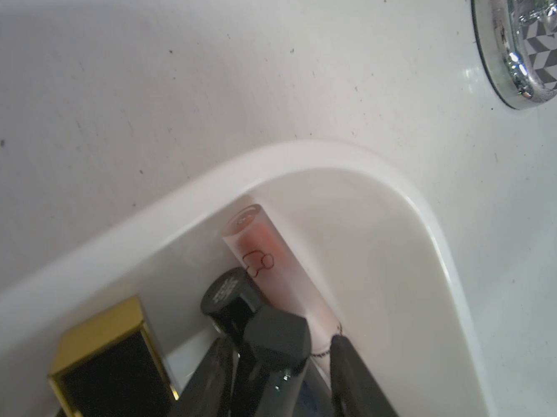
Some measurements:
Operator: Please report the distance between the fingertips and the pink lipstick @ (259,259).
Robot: Around 2.6 centimetres.
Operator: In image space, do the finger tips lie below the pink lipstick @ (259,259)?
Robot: Yes.
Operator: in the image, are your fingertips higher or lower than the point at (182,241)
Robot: Lower.
